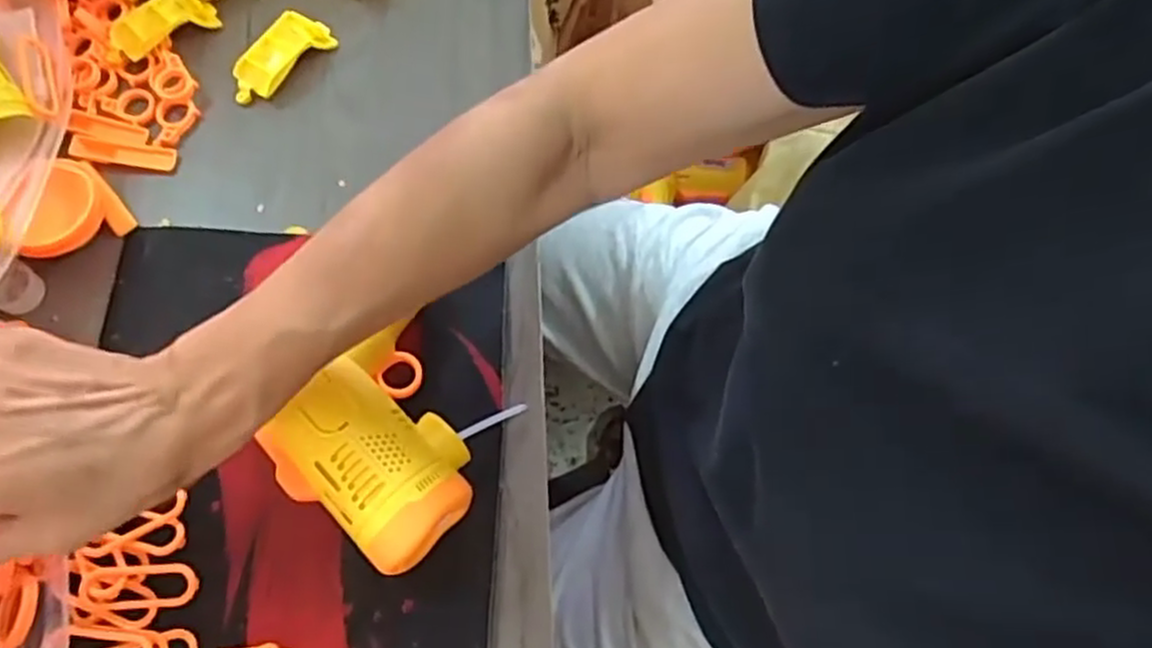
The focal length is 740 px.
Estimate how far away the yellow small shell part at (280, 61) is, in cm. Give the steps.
Edges: (235, 97), (328, 27)
Real span ≈ 7.6 cm
Span in the image = √((328 − 235)² + (97 − 27)²) = 116 px
Depth = focal length × real span ÷ span in the image = 740 × 7.6 ÷ 116 = 48.5 cm
